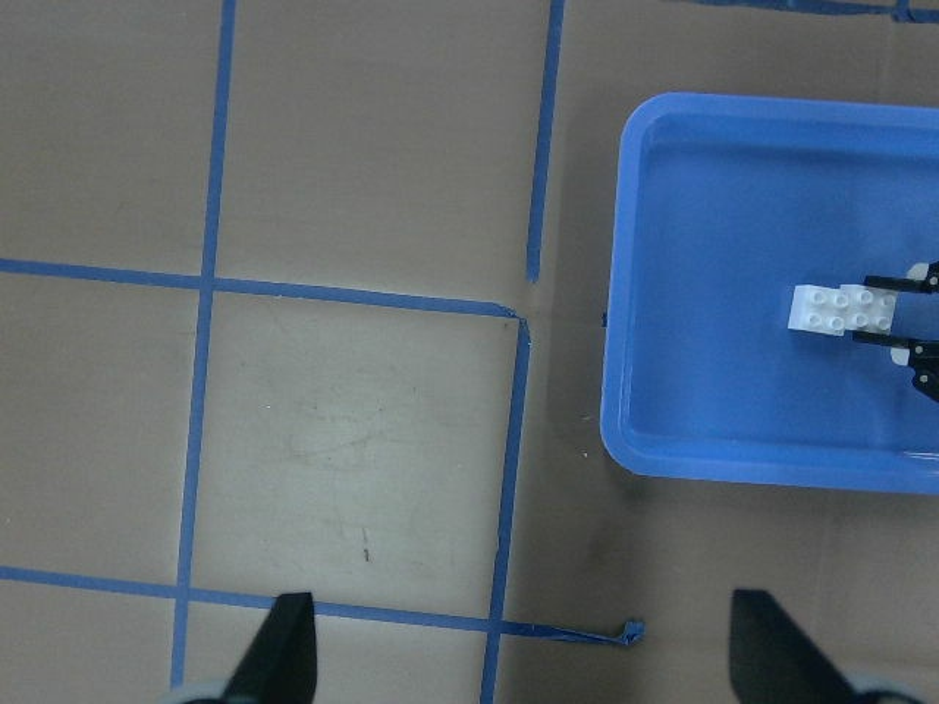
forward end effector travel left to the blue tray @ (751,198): 13.7 in
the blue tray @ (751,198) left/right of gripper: right
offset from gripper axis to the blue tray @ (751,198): 7.5 in to the right, then 5.3 in up
